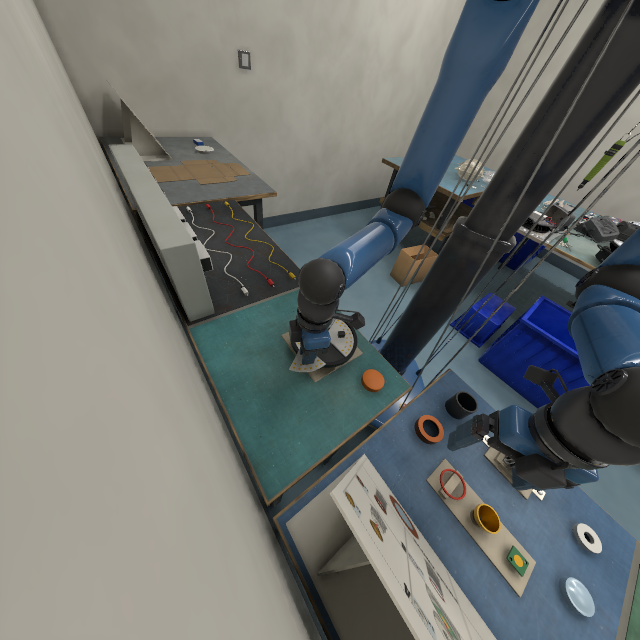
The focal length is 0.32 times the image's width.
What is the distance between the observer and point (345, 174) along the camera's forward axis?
2.728 m

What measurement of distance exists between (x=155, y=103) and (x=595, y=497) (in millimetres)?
3482

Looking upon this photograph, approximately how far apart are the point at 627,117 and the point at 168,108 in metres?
4.001

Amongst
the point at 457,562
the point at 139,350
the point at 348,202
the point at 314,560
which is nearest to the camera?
the point at 139,350

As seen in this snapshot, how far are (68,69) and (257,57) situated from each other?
1.096 meters

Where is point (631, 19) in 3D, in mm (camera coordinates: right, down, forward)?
(531, -512, 401)

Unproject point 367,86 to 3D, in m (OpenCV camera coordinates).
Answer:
(0.444, -2.184, 2.199)

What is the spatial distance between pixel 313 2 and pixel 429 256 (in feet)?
6.591

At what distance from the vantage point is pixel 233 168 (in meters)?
1.419

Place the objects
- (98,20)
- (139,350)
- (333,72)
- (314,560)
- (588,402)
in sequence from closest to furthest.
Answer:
(139,350), (588,402), (314,560), (98,20), (333,72)

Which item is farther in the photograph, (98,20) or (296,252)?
(296,252)

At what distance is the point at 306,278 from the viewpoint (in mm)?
358

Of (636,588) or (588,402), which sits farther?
(636,588)

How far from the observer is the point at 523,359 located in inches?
60.40

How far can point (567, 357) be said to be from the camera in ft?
4.423

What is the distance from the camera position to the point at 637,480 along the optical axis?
1380 mm

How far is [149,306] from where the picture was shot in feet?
0.541

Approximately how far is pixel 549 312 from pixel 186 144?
272.5cm

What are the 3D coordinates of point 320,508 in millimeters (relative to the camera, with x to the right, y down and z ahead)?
(1, 347, 432)

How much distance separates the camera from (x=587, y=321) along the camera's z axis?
0.337 m

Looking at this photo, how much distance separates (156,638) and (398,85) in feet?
11.321

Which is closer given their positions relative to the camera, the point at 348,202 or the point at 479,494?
the point at 479,494

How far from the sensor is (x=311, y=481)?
3.758 feet
